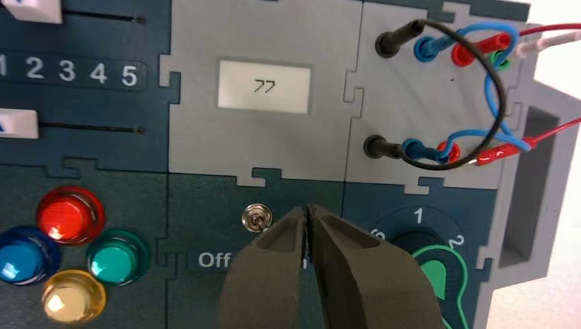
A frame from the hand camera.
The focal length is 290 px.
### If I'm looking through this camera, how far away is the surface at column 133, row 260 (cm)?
15.6 centimeters

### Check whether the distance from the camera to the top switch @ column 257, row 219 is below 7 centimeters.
no

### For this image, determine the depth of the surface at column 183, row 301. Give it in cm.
17.0 centimeters

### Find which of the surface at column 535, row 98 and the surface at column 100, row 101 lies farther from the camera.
the surface at column 535, row 98

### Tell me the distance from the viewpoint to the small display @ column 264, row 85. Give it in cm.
15.8 centimeters

